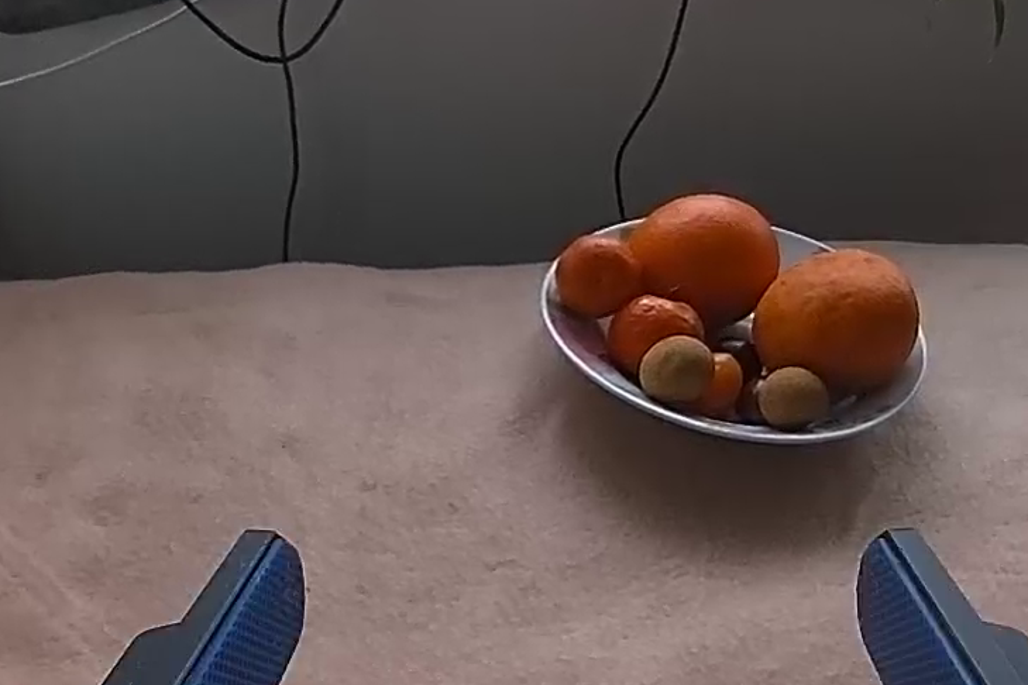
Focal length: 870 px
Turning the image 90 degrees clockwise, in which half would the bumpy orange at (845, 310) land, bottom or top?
Bottom.
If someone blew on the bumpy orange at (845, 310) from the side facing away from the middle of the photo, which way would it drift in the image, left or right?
Left.
